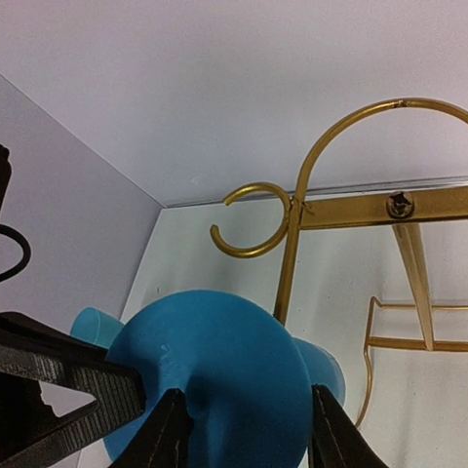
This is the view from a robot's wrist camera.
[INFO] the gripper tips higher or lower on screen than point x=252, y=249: lower
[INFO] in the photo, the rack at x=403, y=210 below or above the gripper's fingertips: above
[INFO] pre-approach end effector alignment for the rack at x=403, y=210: right by 0.051 m and up by 0.050 m
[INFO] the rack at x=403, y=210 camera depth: 0.101 m
